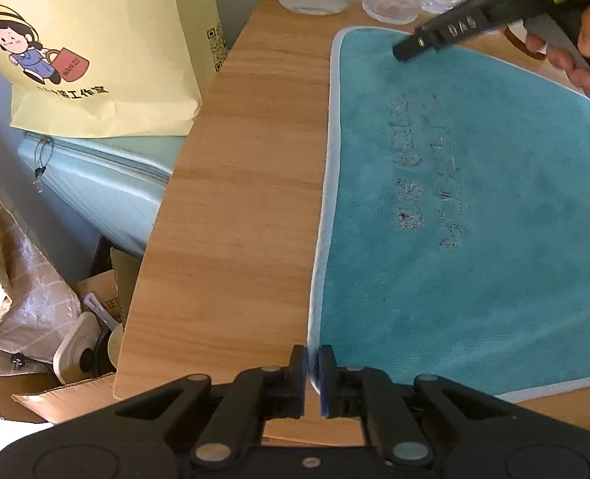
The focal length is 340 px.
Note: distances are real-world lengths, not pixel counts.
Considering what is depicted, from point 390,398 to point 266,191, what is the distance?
155mm

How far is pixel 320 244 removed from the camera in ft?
0.639

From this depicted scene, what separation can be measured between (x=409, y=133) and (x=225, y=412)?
0.731 feet

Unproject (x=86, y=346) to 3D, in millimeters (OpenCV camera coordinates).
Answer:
(-444, 216, 589)

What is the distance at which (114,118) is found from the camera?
31.4cm

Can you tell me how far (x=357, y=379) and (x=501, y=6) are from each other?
0.235 meters

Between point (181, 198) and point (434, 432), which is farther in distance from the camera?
point (181, 198)

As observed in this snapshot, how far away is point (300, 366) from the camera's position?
10.9 centimetres

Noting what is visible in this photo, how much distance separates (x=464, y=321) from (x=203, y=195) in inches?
6.98

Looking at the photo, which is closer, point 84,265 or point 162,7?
point 162,7

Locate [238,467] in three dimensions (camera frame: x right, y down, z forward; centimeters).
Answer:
(-1.1, 4.1, 5.1)

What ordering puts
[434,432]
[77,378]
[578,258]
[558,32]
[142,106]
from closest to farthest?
[434,432] < [558,32] < [578,258] < [142,106] < [77,378]

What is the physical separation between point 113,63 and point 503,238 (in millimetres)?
348

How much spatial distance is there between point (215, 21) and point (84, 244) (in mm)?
654

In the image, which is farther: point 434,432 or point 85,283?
point 85,283

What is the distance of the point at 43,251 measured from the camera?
1.606 ft

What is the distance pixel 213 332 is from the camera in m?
0.175

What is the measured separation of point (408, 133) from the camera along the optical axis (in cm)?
23.0

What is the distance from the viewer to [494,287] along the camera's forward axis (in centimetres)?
18.4

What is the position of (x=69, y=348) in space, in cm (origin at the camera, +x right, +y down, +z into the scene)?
(-45.2, 20.4, 53.3)

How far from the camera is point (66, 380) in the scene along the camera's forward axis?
0.505 metres

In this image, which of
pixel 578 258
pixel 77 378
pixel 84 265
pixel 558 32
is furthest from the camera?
pixel 84 265

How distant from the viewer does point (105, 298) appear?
63.4cm
